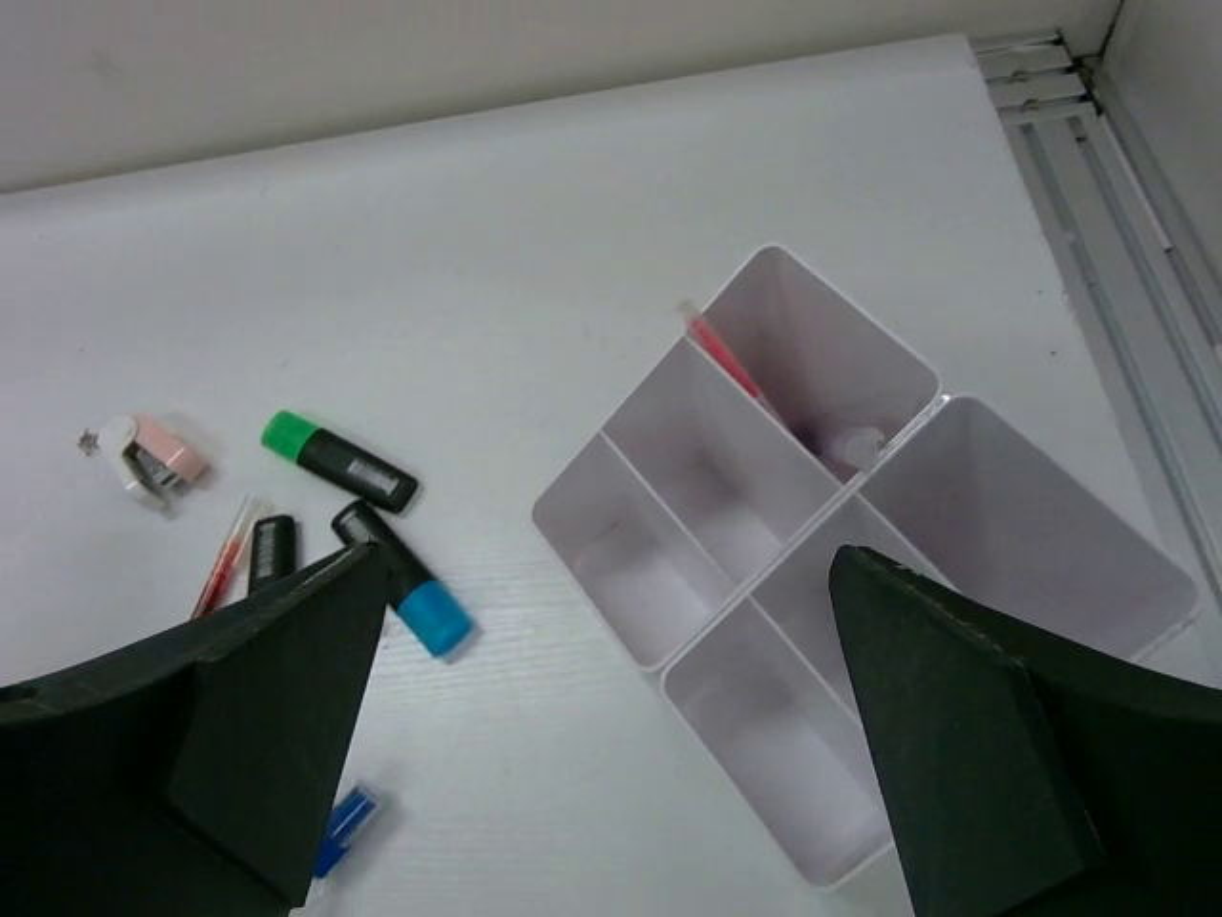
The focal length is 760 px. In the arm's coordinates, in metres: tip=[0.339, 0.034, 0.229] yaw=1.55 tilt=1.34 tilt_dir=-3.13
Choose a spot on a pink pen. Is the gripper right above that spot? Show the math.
Pink pen: pixel (724, 352)
Spot straight below the gripper: (683, 709)
Error right in the picture ≈ 0.028 m
Error up in the picture ≈ 0.130 m
Picture right, in the arm's axes = (cos(yaw), sin(yaw)) = (cos(1.55), sin(1.55)) = (0.021, 1.000)
Picture up, in the arm's axes = (-sin(yaw), cos(yaw)) = (-1.000, 0.021)
Move = error right × picture right + error up × picture up = 0.028 × (0.021, 1.000) + 0.130 × (-1.000, 0.021) = (-0.129, 0.031) m
Target = tip + move = (0.339, 0.034) + (-0.129, 0.031) = (0.210, 0.065) m
Length of the move = √((-0.129)² + 0.031²) = 0.133 m
Lined up (within 0.02 m)? 0.133 ≥ 0.02, so no
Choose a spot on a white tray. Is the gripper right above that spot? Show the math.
White tray: pixel (1012, 497)
Spot straight below the gripper: (683, 709)
Error right in the picture ≈ 0.125 m
Error up in the picture ≈ 0.060 m
Picture right, in the arm's axes = (cos(yaw), sin(yaw)) = (cos(1.55), sin(1.55)) = (0.021, 1.000)
Picture up, in the arm's axes = (-sin(yaw), cos(yaw)) = (-1.000, 0.021)
Move = error right × picture right + error up × picture up = 0.125 × (0.021, 1.000) + 0.060 × (-1.000, 0.021) = (-0.057, 0.126) m
Target = tip + move = (0.339, 0.034) + (-0.057, 0.126) = (0.282, 0.160) m
Length of the move = √((-0.057)² + 0.126²) = 0.138 m
Lined up (within 0.02 m)? 0.138 ≥ 0.02, so no
